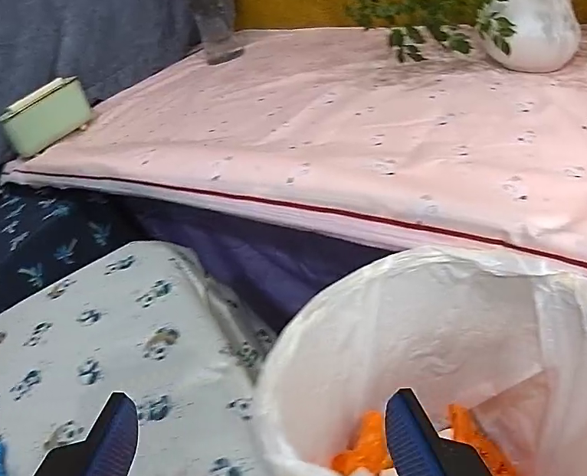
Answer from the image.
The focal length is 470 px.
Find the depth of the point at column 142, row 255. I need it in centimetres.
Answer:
51.5 cm
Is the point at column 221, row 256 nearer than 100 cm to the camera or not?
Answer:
Yes
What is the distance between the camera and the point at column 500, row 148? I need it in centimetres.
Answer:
44.5 cm
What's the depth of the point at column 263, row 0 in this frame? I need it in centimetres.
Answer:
113.8 cm
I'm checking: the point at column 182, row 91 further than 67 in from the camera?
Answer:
No
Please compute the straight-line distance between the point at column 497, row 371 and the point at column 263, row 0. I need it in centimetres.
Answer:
108.5 cm
